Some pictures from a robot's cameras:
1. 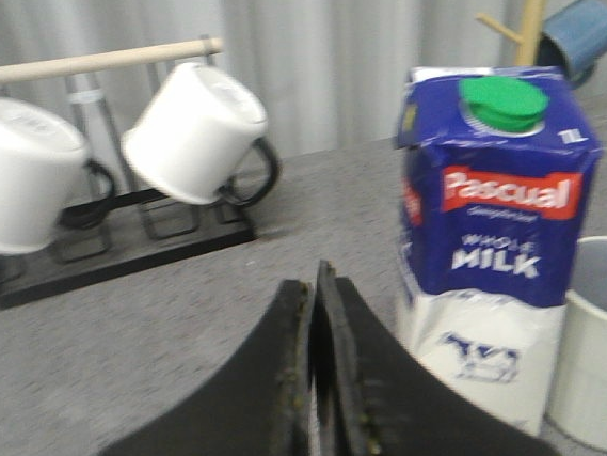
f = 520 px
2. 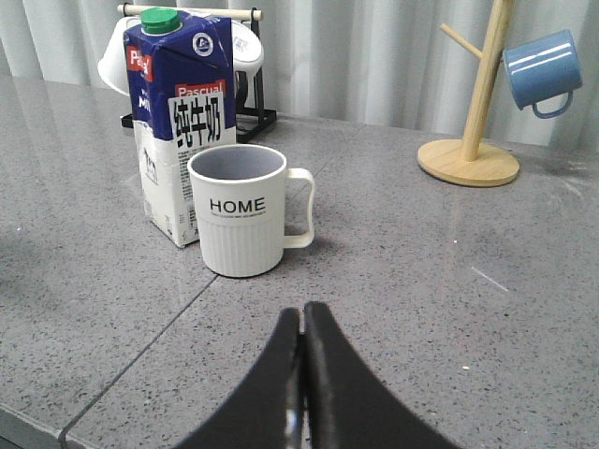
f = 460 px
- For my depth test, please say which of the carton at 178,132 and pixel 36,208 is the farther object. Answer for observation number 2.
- Pixel 36,208
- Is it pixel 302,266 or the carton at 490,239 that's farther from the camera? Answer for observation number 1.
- Pixel 302,266
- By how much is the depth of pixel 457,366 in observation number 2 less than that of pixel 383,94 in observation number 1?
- 39.3 cm
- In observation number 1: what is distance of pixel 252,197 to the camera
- 45.5 cm
